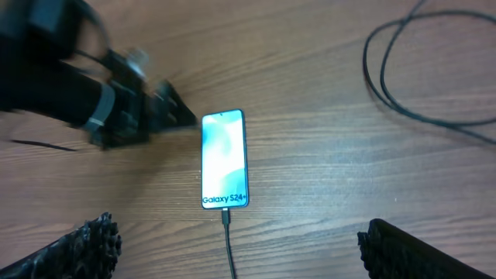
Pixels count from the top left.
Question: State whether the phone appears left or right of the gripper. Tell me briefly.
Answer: From what I can see, left.

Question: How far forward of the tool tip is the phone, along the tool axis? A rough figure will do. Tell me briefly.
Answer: 266 mm along the approach axis.

